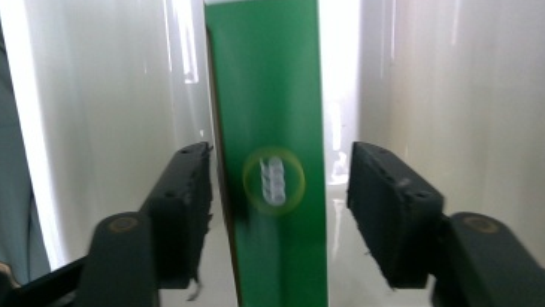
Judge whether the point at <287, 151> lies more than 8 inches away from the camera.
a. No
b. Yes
a.

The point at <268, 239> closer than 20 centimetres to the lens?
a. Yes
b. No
a.

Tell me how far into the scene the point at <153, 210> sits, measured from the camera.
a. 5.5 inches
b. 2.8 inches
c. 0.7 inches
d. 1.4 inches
b.

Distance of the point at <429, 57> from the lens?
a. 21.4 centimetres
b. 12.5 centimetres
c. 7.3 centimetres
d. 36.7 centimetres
a.

